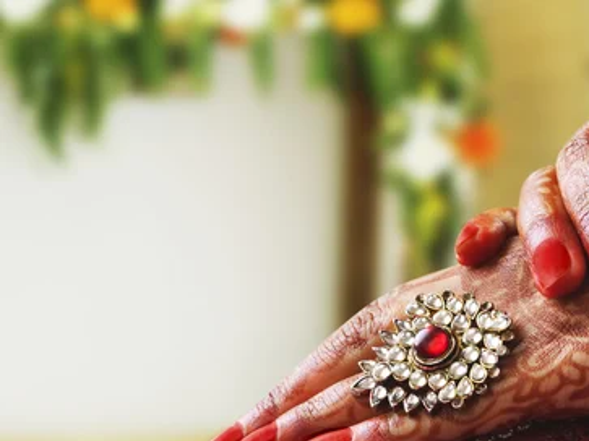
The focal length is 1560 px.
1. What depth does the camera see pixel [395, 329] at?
15.4 inches.
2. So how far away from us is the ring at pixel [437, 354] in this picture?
14.8 inches.
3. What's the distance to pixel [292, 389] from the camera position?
15.6 inches.
